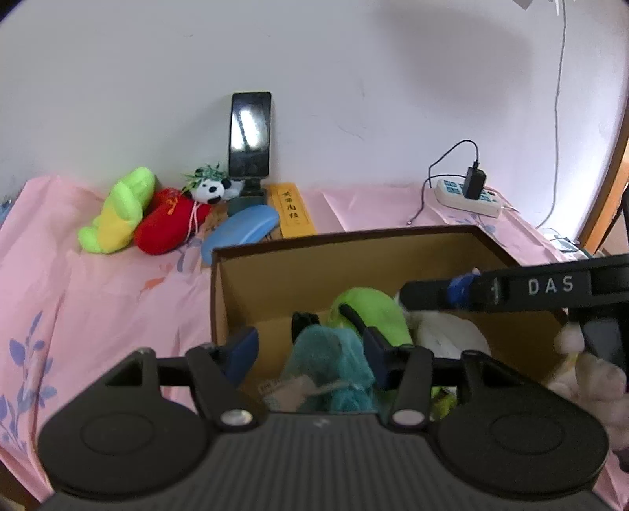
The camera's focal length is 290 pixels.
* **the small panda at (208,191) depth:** 44.4 centimeters
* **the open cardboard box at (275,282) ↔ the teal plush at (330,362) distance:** 12.1 centimeters
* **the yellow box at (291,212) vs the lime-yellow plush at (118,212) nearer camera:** the lime-yellow plush
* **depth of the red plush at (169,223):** 40.0 centimeters
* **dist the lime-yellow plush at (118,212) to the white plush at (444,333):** 45.8 centimeters
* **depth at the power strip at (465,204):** 60.8 centimeters
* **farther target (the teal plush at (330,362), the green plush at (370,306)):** the green plush
